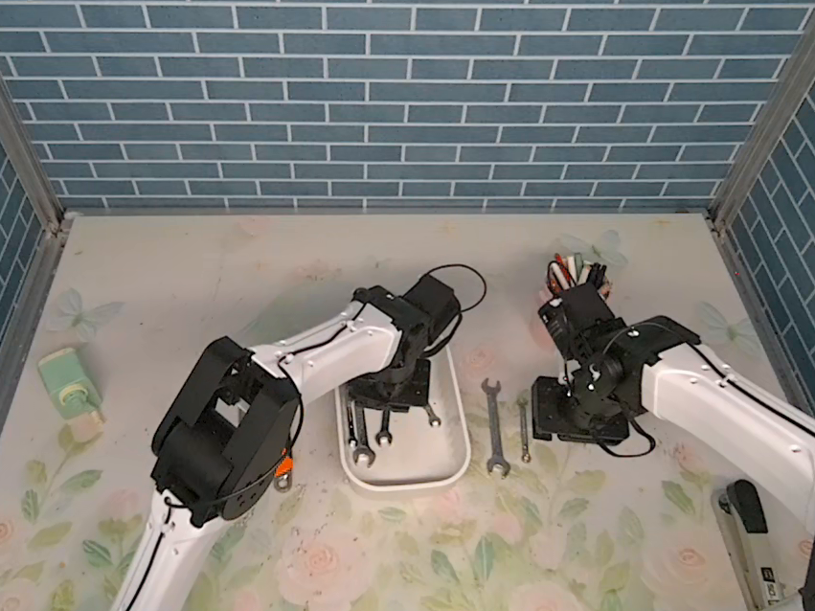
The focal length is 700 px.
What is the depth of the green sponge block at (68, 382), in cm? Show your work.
Physical size ≈ 9.8 cm
Edge pixels: (54, 349), (82, 415)
Size in pixels = √((82 − 54)² + (415 − 349)²) = 72 px
Distance from the camera = focal length × physical size ÷ size in pixels = 700 × 9.8 ÷ 72 = 95.3 cm
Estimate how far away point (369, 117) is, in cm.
111.7
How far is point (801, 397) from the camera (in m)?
1.062
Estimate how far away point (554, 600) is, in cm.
83.3
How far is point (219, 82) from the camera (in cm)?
106.8
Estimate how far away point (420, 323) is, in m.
0.757
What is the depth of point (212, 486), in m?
0.569
